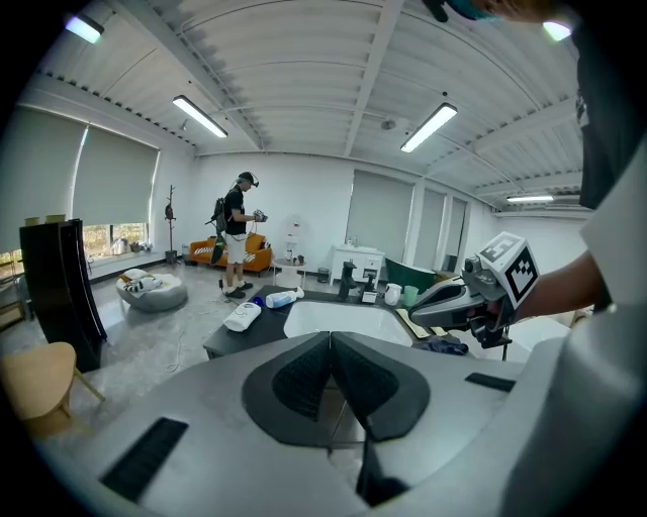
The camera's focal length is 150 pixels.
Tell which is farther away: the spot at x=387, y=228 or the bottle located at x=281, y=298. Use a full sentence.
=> Comparing how far the spot at x=387, y=228 and the bottle located at x=281, y=298 are from the camera, the farther is the spot at x=387, y=228.
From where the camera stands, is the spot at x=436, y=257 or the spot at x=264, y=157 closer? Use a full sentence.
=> Of the two, the spot at x=436, y=257 and the spot at x=264, y=157, the one nearest the camera is the spot at x=264, y=157.
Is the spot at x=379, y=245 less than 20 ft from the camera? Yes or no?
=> Yes
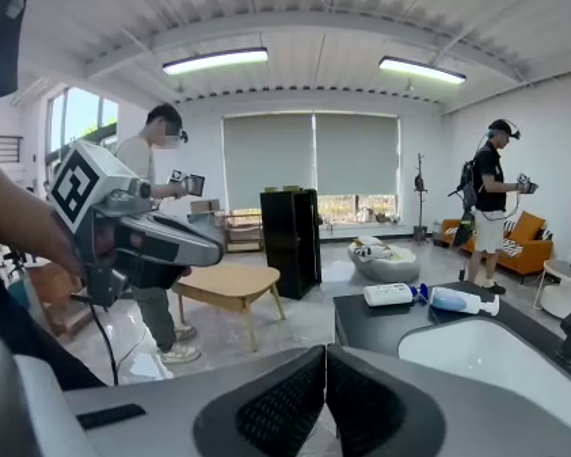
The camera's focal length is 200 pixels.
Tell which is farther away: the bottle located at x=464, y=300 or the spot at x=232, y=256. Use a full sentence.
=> Comparing how far the bottle located at x=464, y=300 and the spot at x=232, y=256 are from the camera, the farther is the spot at x=232, y=256.
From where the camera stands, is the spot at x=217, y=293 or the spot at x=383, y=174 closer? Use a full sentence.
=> Of the two, the spot at x=217, y=293 and the spot at x=383, y=174, the one nearest the camera is the spot at x=217, y=293.
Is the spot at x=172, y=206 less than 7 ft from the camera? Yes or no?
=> No
